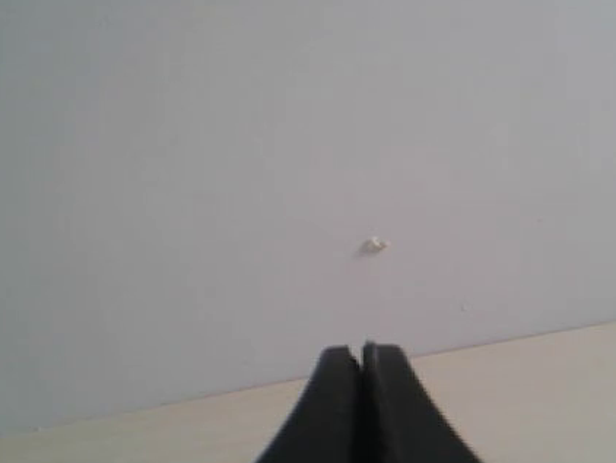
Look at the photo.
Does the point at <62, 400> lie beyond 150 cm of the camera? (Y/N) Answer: N
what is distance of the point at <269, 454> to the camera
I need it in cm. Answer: 8.5 cm
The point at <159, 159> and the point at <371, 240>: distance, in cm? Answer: 23.4 cm
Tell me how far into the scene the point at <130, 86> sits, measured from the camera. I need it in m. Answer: 0.695 m
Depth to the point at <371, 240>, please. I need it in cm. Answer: 76.8 cm
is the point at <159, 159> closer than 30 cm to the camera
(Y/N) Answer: N
